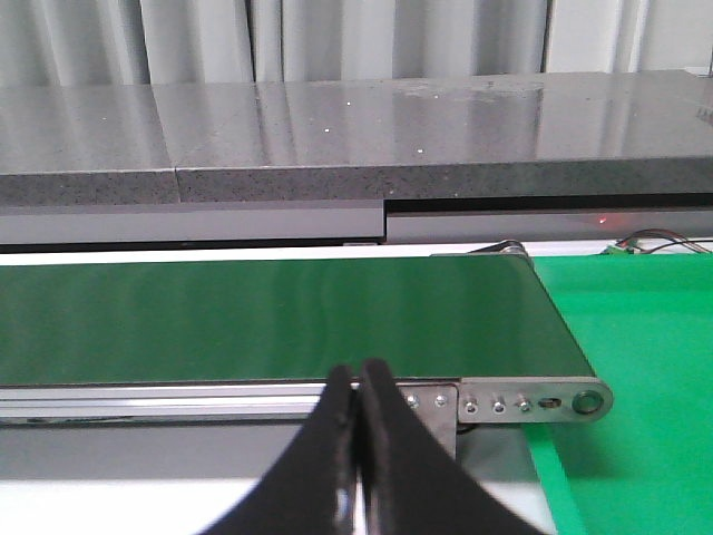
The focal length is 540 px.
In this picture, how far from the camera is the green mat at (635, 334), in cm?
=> 43.0cm from the camera.
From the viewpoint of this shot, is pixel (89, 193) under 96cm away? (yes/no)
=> yes
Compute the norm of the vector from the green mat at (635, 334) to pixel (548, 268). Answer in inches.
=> approx 3.6in
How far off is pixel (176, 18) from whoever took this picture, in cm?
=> Its depth is about 97.2cm.
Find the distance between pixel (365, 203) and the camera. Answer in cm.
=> Around 59.1cm.
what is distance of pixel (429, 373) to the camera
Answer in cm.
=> Roughly 29.9cm.
